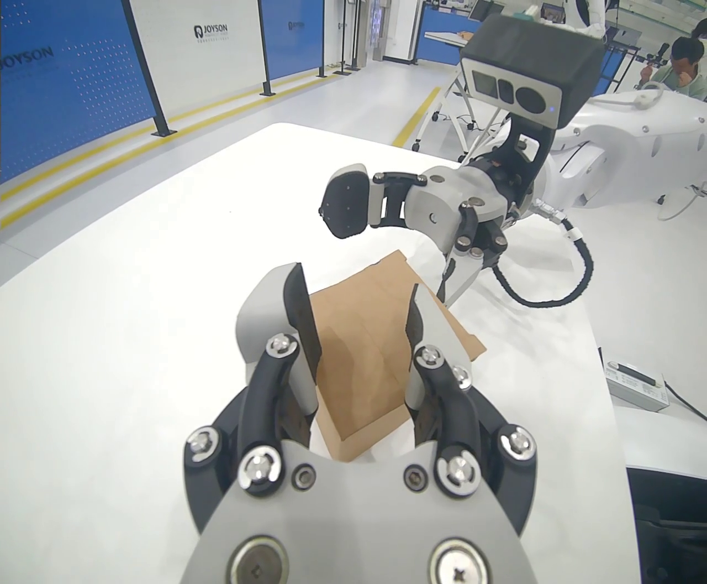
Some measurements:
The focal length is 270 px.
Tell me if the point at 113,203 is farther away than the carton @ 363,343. yep
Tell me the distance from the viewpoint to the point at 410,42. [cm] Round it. 443 cm
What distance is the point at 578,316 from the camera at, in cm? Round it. 29 cm
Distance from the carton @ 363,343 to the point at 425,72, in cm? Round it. 596 cm
